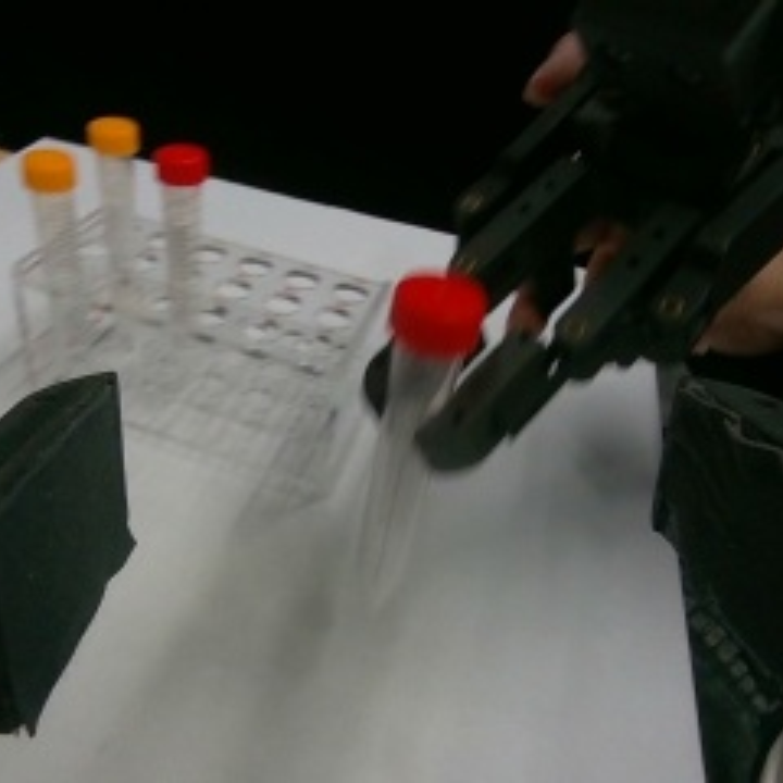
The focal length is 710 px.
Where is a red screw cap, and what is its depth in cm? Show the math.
Location: (438, 311)
Opposite edges: (393, 314), (484, 314)
Size in pixels = 484 - 393 = 91 px
Real size ~ 2.1 cm
Distance from the camera = focal length * real size / size in pixels = 710 * 2.1 / 91 = 16.4 cm
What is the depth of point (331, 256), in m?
0.49
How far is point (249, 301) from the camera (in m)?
0.32
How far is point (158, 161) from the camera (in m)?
0.29
